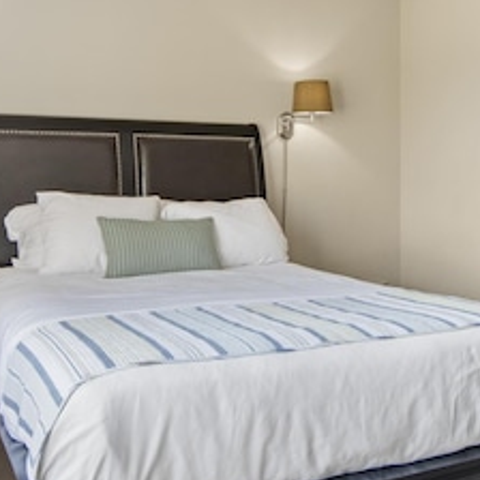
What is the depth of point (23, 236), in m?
3.348
